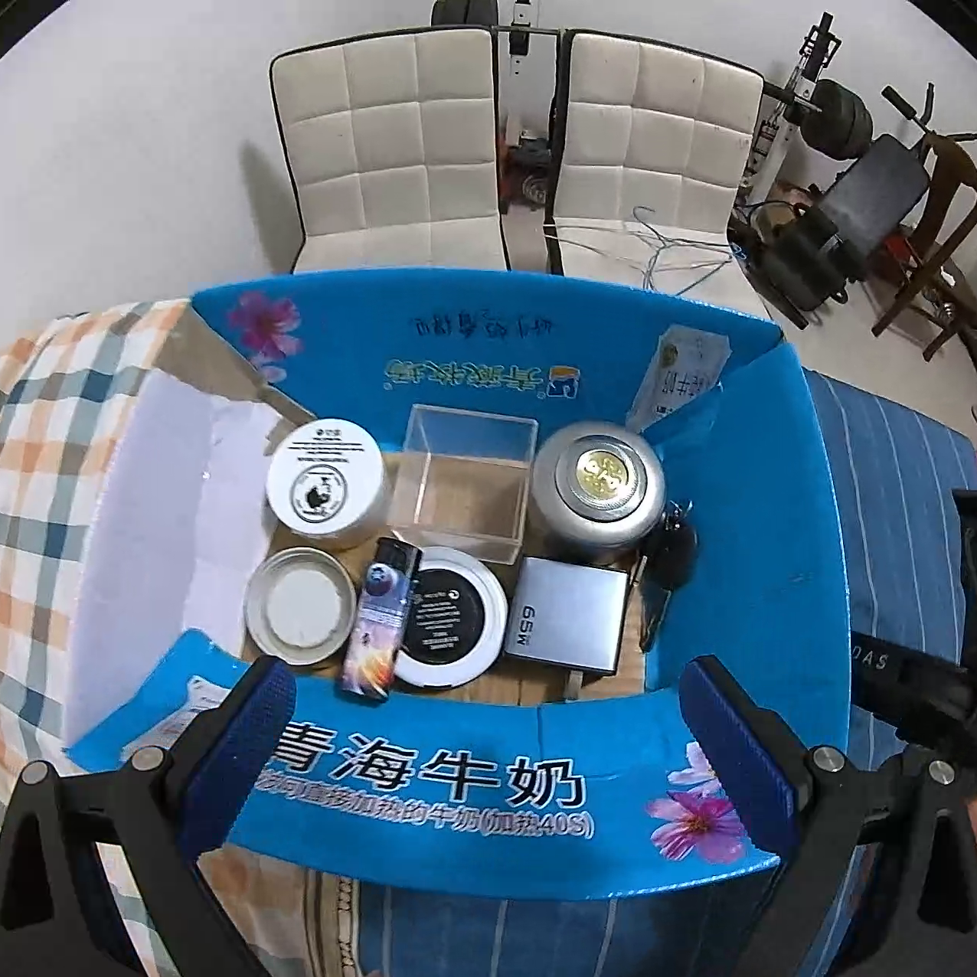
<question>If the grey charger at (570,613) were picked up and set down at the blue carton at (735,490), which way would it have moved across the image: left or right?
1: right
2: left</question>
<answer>1</answer>
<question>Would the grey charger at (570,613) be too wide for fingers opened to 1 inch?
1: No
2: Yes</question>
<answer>2</answer>
